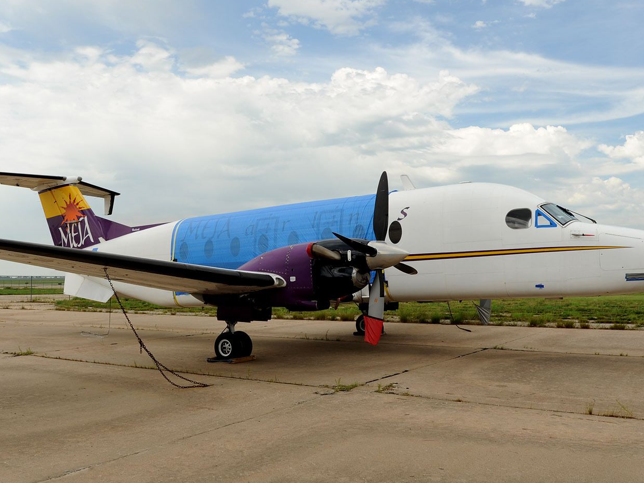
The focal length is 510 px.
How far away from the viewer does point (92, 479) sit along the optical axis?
4057mm

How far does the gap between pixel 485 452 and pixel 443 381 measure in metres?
3.43

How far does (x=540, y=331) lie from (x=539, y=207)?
6.48 meters

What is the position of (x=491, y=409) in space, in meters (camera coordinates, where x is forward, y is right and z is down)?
(6.40, 2.06, 2.07)

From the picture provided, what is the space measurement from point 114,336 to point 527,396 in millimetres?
12652

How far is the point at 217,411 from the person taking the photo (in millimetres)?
6382

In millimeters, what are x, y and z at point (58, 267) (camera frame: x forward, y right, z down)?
(9337, -5003, 505)

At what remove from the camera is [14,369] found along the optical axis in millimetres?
9458

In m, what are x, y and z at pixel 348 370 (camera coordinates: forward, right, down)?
(9.22, 0.45, 2.34)

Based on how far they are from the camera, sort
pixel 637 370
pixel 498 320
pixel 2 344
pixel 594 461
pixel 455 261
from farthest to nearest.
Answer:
pixel 498 320, pixel 2 344, pixel 455 261, pixel 637 370, pixel 594 461

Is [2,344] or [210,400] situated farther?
[2,344]

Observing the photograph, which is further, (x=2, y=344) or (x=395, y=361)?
(x=2, y=344)

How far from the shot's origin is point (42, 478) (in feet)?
13.4

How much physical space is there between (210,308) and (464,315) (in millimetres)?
16652

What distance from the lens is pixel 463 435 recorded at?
5.27 metres

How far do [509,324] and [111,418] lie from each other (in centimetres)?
1500

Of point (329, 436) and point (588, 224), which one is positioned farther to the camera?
point (588, 224)

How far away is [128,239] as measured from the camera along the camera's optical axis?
1526cm

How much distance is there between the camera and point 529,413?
20.4ft

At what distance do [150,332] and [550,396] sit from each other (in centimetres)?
1325

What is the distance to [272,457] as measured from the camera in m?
4.60

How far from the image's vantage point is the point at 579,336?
14.2m

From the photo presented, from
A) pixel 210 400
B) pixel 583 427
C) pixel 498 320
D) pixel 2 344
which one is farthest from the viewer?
pixel 498 320
